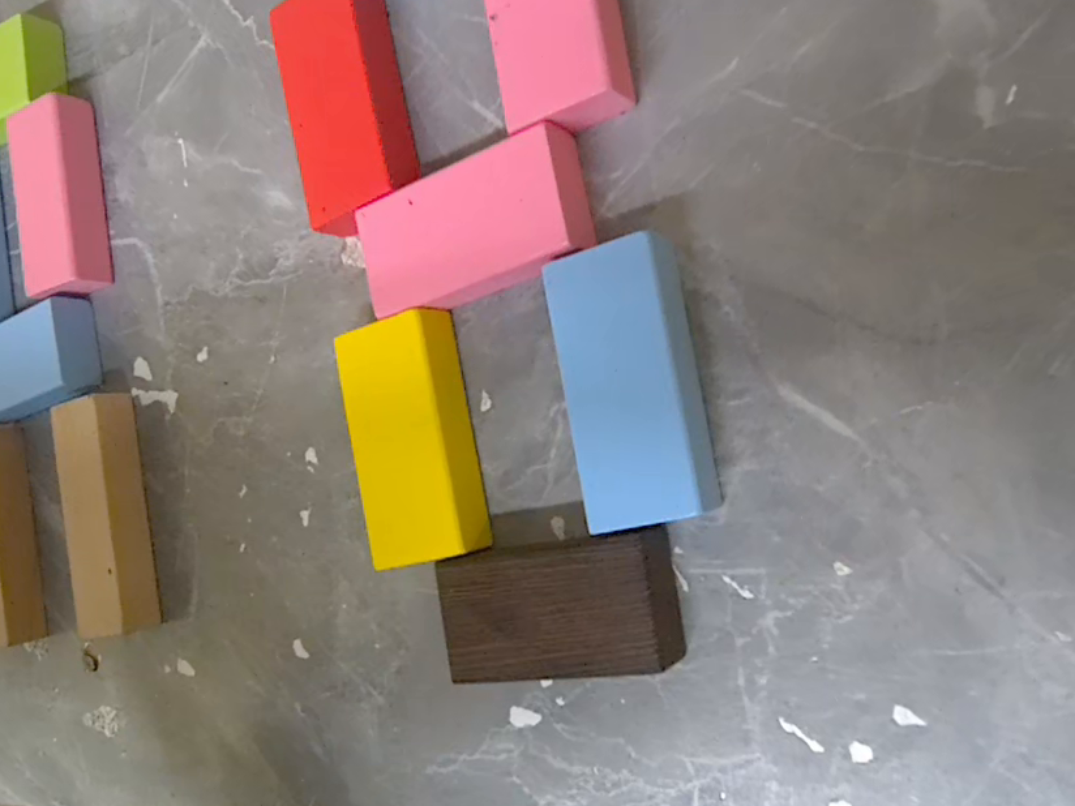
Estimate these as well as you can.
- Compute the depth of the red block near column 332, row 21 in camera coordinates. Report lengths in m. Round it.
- That's 0.23 metres.
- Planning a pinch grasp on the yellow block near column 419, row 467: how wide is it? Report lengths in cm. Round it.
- The yellow block near column 419, row 467: about 3 centimetres.
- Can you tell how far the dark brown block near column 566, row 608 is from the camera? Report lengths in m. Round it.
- Depth: 0.21 metres.
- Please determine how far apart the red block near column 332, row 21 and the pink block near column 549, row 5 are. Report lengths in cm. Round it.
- Estimated: 7 centimetres.
